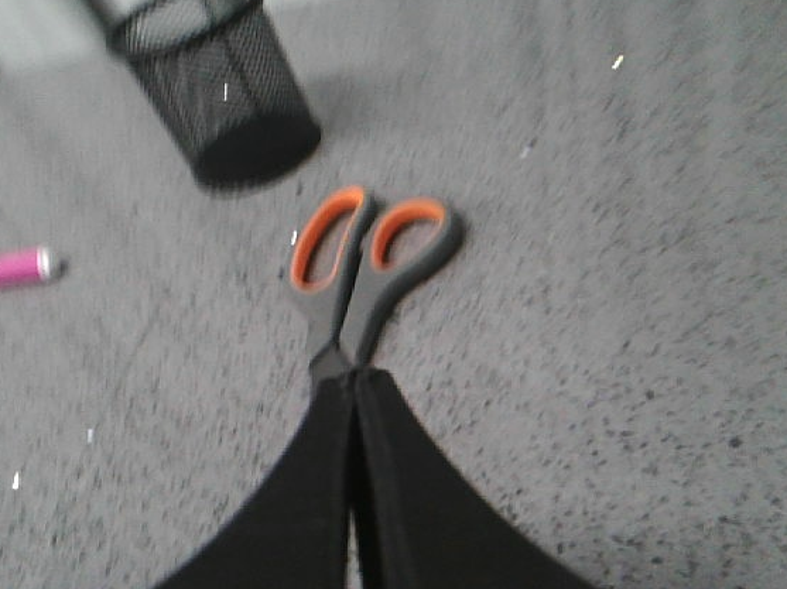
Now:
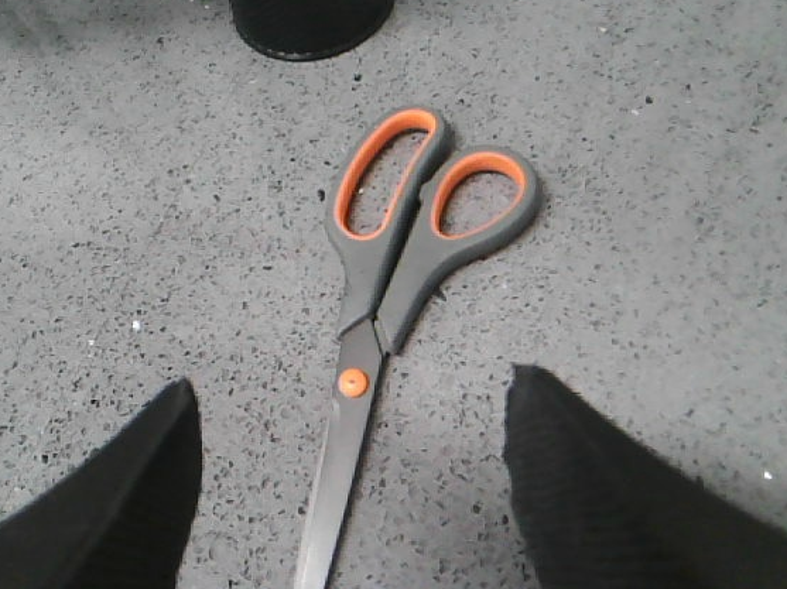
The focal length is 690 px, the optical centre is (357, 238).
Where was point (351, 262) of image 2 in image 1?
[310, 307]
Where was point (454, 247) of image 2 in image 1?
[393, 275]
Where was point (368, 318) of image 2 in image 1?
[332, 345]
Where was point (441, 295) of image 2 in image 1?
[394, 317]
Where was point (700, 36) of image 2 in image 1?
[562, 93]
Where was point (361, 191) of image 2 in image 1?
[314, 262]
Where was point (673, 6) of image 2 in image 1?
[535, 82]
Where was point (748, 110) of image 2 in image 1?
[612, 129]
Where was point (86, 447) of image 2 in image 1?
[92, 521]
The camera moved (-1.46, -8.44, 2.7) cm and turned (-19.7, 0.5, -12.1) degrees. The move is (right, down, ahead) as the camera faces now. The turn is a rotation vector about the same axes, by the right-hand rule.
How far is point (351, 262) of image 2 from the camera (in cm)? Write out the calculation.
Same point in image 1: (310, 307)
Lens distortion: small
Without the rotation = (310, 307) rotated by (19.7, -0.5, 12.1) degrees = (314, 55)
Disparity in y = 55 − 262 = -207 px
Pixels from centre = 55 − 238 = -183 px
Depth = (focal length × move down − pixels from centre × move ahead) ÷ disparity = (690 × (-8.44) − (-183) × 2.7) ÷ (-207) = (-5823.6 − (-494.1)) ÷ (-207) = -5329.5 ÷ (-207) = 25.7 cm
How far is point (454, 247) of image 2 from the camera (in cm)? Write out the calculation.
Same point in image 1: (393, 275)
Lens distortion: small
Without the rotation = (393, 275) rotated by (19.7, -0.5, 12.1) degrees = (405, 40)
Disparity in y = 40 − 247 = -207 px
Pixels from centre = 40 − 238 = -198 px
Depth = (focal length × move down − pixels from centre × move ahead) ÷ disparity = (690 × (-8.44) − (-198) × 2.7) ÷ (-207) = (-5823.6 − (-534.6)) ÷ (-207) = -5289 ÷ (-207) = 25.6 cm
